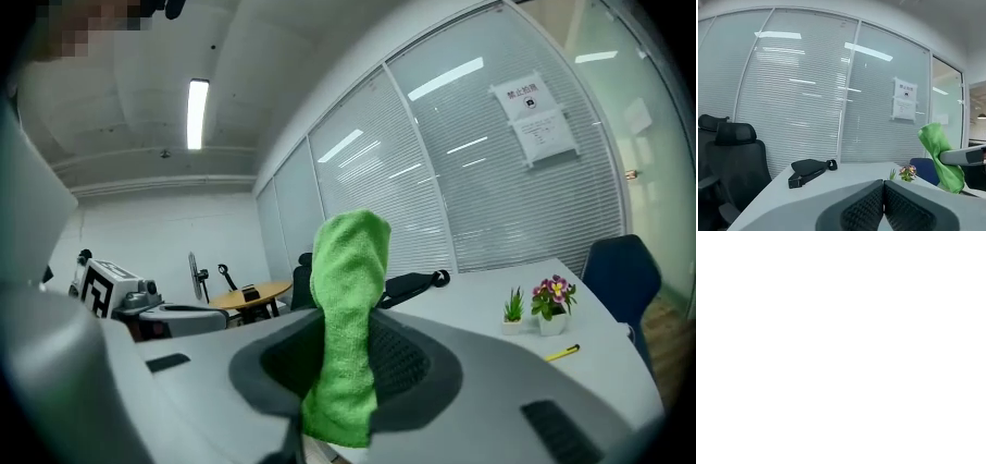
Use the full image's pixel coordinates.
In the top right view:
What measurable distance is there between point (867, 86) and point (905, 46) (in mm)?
830

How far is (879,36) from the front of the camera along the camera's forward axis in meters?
1.263

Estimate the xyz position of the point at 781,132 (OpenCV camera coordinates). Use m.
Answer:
(-0.564, 0.150, 1.097)

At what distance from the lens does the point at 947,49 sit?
4.518ft

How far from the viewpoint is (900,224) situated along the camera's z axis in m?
0.063

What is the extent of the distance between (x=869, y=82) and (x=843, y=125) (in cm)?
51.9

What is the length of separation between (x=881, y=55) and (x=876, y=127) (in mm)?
840

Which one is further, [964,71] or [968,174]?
[964,71]

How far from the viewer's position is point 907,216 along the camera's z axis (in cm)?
5.5

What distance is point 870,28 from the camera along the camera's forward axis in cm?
126.1

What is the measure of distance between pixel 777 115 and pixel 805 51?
66.8 centimetres

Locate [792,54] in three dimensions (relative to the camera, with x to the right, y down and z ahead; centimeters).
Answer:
(-52.5, -60.6, 116.1)

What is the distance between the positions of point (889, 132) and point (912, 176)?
706 mm

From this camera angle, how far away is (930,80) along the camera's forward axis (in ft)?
4.211

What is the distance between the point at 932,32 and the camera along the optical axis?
4.488 feet

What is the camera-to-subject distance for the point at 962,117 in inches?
53.67

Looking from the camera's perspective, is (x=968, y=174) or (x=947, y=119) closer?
(x=968, y=174)

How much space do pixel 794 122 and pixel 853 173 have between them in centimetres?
68.8

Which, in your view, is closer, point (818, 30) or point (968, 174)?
point (968, 174)

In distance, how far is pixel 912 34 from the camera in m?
1.317

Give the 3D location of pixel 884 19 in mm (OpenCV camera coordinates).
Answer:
(468, -1325, 1294)
